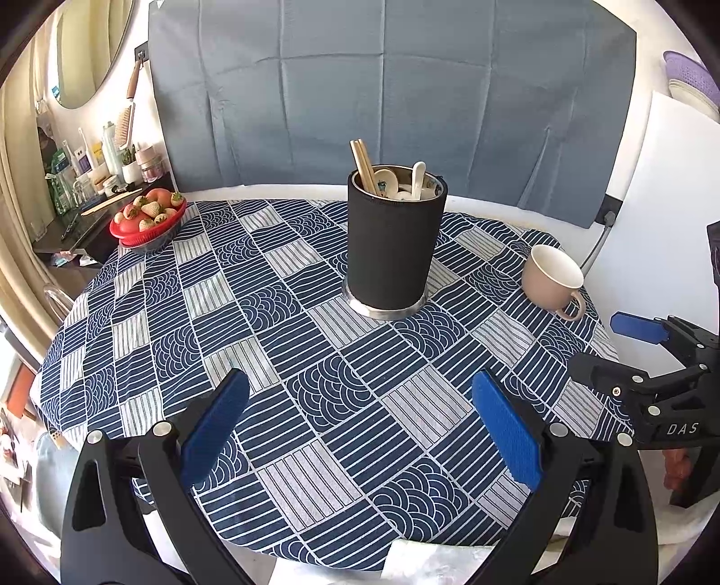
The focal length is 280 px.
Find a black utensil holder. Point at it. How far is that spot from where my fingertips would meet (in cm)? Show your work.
Where the fingertips would meet: at (358, 365), depth ≈ 13.1 cm
Black utensil holder: at (393, 245), depth ≈ 27.7 cm
Ahead = object depth - fingertip depth = 27.7 - 13.1 = 14.6 cm
Right of the fingertips ≈ 3.5 cm
Down from the fingertips ≈ -8.2 cm
Distance = sqrt(ahead^2 + right^2 + down^2) = sqrt(14.6^2 + 3.5^2 + (-8.2)^2) = 17.1 cm
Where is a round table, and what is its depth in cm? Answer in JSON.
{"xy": [270, 324], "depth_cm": 34.0}
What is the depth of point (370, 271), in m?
0.310
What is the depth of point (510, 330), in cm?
33.9
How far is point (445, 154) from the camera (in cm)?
51.5
